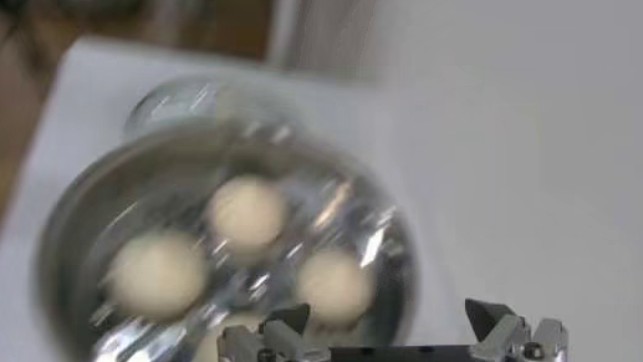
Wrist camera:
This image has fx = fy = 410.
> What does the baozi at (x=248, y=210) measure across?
About 6.9cm across.
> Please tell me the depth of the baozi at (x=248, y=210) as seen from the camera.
The camera is 39.9cm from the baozi at (x=248, y=210).
